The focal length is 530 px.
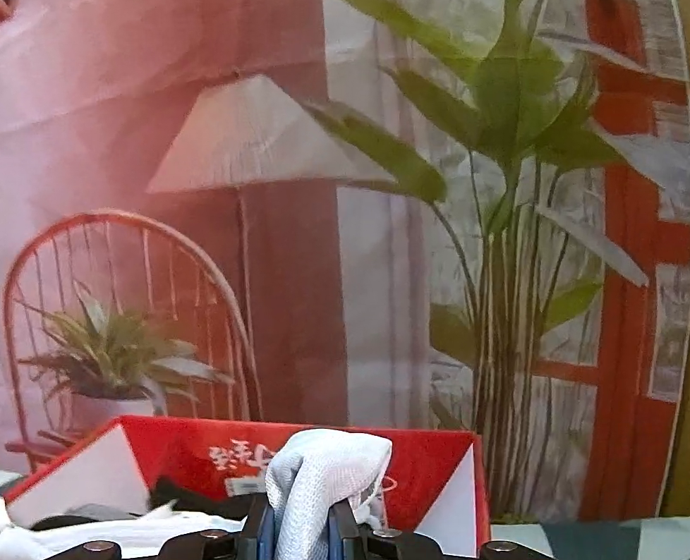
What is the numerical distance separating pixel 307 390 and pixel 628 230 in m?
0.415

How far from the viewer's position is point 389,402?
1.962 ft

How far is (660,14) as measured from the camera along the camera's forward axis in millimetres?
459

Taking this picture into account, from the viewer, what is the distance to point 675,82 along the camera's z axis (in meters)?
0.471

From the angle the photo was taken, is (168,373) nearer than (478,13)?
No

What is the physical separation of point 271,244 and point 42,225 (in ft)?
1.135

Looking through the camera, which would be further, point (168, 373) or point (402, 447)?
point (168, 373)

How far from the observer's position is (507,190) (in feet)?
1.759

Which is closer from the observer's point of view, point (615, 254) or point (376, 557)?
point (376, 557)

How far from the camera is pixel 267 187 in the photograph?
1.929ft

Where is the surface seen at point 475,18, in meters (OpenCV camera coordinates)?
(0.142, -0.288, 0.510)

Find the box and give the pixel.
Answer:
(465, 498)

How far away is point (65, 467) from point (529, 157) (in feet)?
1.728

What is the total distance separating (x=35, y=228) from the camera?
659 millimetres

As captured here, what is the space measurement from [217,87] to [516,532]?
584mm

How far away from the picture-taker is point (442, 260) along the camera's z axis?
1.847 feet

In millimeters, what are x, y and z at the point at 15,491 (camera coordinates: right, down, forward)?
(-238, 143, 303)

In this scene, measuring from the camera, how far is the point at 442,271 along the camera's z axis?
564 millimetres
